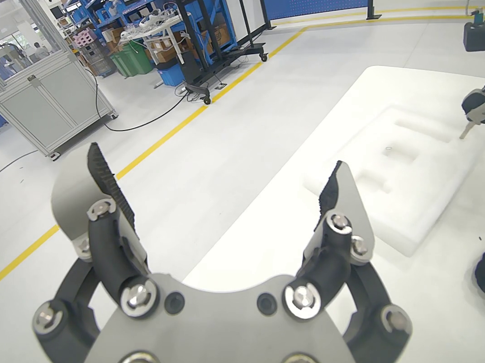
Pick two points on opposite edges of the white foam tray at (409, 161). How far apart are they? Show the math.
Real span: about 19.4 cm
Opposite edges: (357, 132), (452, 196)
Span in pixels = sqrt((452 - 357)^2 + (196 - 132)^2) = 115 px
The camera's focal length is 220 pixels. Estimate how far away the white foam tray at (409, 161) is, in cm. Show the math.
Depth = focal length * real span / span in pixels = 220 * 19.4 / 115 = 37.1 cm
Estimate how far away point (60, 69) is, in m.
2.179
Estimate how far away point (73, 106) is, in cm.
237.6
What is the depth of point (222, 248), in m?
0.380
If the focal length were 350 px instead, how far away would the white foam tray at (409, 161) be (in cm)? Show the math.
Depth = focal length * real span / span in pixels = 350 * 19.4 / 115 = 59.0 cm
